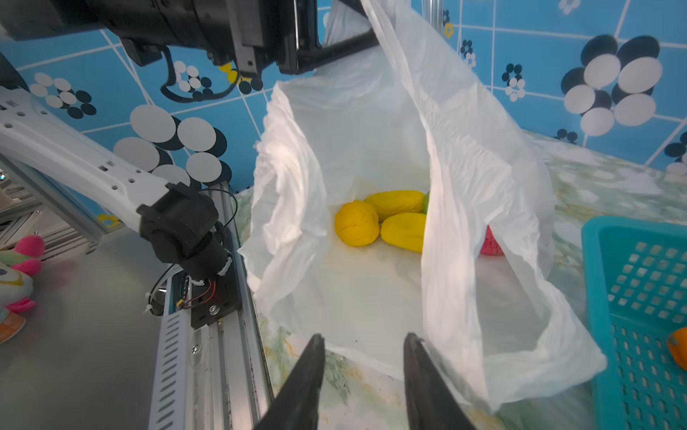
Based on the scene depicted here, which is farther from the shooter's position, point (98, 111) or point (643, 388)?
point (98, 111)

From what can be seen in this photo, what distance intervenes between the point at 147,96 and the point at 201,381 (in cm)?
53.9

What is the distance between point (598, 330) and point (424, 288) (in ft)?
0.539

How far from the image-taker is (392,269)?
0.377 m

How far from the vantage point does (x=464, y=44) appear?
0.694 m

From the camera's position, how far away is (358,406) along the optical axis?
25.8cm

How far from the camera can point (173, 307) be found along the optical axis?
1.279 feet

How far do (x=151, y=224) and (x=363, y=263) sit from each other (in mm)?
295

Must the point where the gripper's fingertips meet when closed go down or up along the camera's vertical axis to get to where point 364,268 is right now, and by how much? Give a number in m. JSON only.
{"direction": "down", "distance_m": 0.041}

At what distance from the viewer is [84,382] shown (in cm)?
32.8

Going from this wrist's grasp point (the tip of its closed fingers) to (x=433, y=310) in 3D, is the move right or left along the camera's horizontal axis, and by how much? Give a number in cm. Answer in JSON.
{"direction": "right", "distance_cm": 3.5}

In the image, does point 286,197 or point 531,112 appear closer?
point 286,197

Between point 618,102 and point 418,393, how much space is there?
672 mm

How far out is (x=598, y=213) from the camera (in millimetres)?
386

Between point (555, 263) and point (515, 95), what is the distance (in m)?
0.474

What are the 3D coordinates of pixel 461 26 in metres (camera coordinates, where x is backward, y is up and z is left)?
(-0.680, 0.484, -0.278)

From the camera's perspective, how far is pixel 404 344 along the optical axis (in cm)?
9.0

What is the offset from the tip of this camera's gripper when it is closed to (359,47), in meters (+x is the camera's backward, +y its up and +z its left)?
(-0.091, 0.167, 0.002)

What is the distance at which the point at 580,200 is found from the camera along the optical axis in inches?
16.16

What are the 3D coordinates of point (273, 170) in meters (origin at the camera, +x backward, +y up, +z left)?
(-0.161, 0.024, 0.060)

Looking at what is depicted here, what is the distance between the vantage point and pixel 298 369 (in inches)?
2.73

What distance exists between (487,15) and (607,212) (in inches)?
20.61

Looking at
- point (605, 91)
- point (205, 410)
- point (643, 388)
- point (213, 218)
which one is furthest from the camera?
point (605, 91)

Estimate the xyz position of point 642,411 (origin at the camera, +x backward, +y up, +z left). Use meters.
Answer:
(-0.216, -0.175, -0.254)

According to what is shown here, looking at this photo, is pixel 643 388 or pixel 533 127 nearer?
pixel 643 388

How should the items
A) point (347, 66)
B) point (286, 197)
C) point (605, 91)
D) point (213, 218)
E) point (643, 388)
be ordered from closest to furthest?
point (286, 197) → point (347, 66) → point (643, 388) → point (213, 218) → point (605, 91)

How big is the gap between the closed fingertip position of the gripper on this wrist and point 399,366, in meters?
0.225
